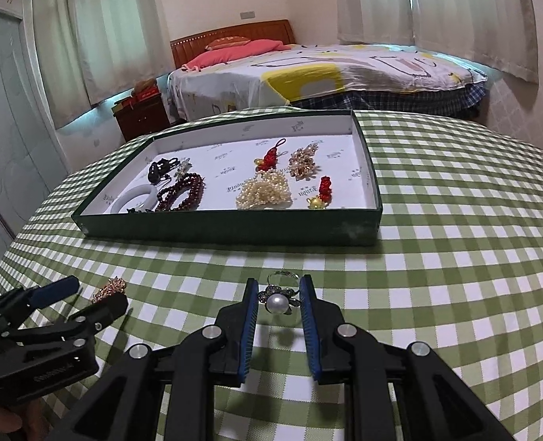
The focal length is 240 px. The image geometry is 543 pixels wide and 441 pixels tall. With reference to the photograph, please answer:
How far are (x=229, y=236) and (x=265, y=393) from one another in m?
0.115

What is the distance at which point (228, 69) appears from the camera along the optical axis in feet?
2.368

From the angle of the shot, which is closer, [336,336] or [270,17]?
[336,336]

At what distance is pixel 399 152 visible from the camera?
0.258m

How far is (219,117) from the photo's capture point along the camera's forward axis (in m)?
0.474

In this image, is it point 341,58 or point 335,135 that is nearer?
point 335,135

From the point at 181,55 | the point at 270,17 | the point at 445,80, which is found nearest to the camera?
the point at 445,80

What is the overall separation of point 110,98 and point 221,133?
227.3 centimetres

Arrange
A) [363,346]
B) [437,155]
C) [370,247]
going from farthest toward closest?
[437,155]
[370,247]
[363,346]

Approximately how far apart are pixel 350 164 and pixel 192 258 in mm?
184

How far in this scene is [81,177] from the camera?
17.45 inches

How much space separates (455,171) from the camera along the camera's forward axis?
0.216m

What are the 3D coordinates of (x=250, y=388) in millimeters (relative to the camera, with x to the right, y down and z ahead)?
(-12, 89, 107)

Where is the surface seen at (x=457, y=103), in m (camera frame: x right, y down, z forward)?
(0.897, -0.578, 0.822)

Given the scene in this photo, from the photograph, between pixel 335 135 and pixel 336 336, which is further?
pixel 335 135

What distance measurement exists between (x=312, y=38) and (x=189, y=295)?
9.048 feet

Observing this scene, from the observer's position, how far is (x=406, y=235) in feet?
0.542

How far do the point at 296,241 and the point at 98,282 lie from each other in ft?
0.613

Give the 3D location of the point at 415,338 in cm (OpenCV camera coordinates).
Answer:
(8.1, 6.7, 10.8)

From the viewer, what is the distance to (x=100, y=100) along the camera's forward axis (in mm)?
1647

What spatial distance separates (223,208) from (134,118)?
82.58 inches

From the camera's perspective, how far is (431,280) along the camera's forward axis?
0.132m

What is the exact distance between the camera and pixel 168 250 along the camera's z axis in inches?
7.83
